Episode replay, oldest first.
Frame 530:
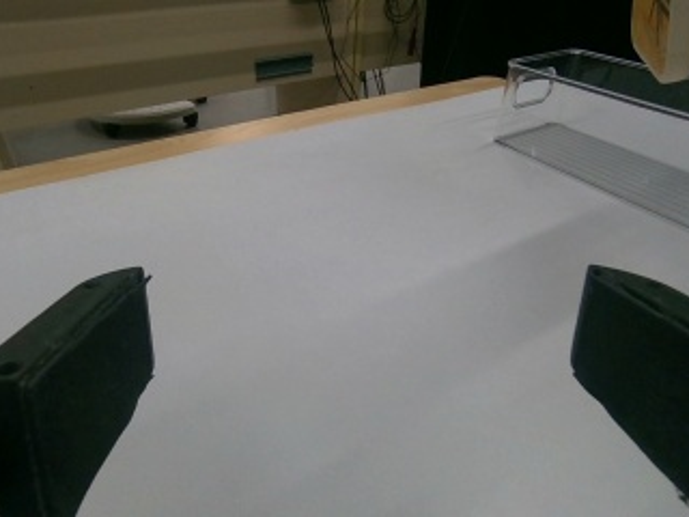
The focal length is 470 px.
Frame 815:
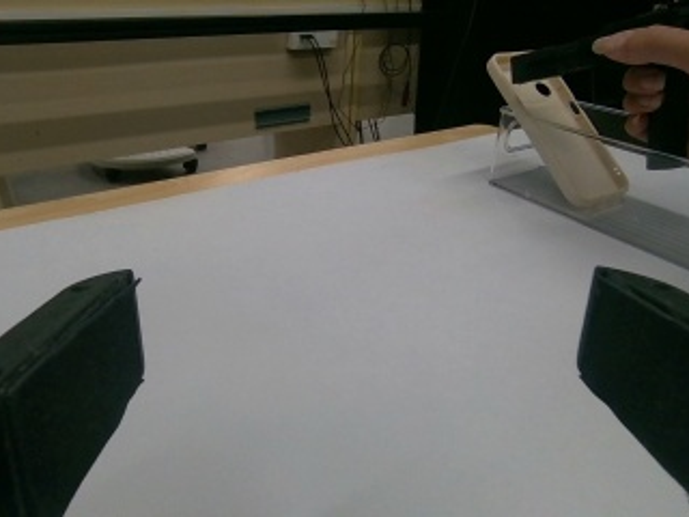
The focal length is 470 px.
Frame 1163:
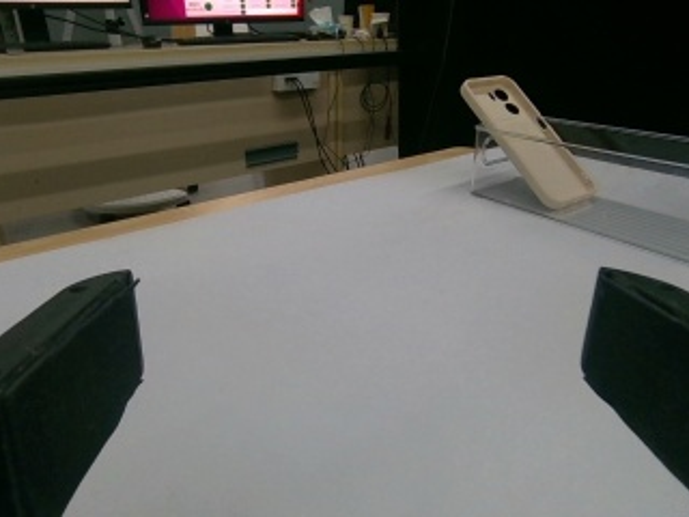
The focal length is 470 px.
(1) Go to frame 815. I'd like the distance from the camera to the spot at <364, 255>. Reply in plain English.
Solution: Close to 35cm.
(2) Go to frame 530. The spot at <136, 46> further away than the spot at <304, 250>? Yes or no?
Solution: Yes
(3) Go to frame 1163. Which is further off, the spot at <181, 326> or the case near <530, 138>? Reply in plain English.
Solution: I'd go with the case near <530, 138>.
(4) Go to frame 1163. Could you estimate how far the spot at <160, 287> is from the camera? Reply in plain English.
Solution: Roughly 34cm.
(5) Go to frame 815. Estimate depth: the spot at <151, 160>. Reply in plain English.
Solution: It's roughly 195cm from the lens.
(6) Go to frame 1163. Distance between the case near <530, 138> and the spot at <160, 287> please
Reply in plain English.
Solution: Roughly 37cm in a straight line.
